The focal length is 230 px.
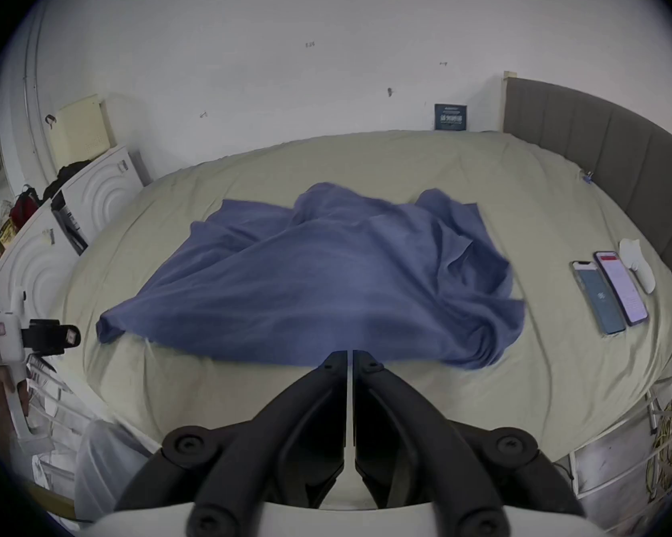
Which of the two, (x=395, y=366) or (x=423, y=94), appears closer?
(x=395, y=366)

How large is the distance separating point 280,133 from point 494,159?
97.8 centimetres

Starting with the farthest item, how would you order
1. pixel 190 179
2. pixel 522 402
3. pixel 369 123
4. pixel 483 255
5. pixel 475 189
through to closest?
pixel 369 123 > pixel 190 179 > pixel 475 189 > pixel 483 255 > pixel 522 402

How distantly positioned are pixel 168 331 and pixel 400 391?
321 millimetres

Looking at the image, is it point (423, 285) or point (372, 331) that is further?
point (423, 285)

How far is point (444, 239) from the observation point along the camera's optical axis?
28.2cm

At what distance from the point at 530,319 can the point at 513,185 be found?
0.375 m

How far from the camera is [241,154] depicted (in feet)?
3.136

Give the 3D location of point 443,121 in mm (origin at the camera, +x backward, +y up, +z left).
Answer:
(-896, 738, -531)

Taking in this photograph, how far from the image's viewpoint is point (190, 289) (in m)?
0.305

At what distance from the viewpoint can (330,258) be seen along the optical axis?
0.307 m

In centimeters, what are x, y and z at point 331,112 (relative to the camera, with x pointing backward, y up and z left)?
(-92.4, 74.9, 3.3)

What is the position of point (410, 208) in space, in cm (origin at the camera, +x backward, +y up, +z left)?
(-34.7, 9.7, -12.0)

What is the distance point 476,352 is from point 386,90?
44.31 inches

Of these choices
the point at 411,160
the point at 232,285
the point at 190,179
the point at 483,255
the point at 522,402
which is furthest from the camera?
the point at 190,179

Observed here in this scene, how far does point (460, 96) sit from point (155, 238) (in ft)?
4.495

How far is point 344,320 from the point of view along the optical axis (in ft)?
0.795

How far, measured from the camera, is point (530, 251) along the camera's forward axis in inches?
10.83

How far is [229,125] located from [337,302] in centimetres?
121.5

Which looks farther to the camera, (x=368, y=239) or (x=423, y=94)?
(x=423, y=94)

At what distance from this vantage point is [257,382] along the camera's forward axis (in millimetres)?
221

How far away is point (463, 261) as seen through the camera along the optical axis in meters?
0.267

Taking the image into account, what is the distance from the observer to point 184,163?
1121 millimetres
